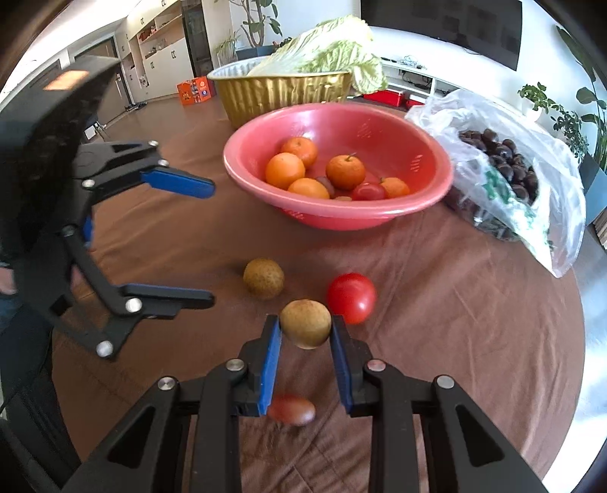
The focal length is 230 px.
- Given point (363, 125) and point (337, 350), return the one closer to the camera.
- point (337, 350)
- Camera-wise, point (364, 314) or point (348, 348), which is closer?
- point (348, 348)
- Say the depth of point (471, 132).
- 241 mm
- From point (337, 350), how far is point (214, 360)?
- 86 mm
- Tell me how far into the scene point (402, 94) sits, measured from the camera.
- 1424 mm
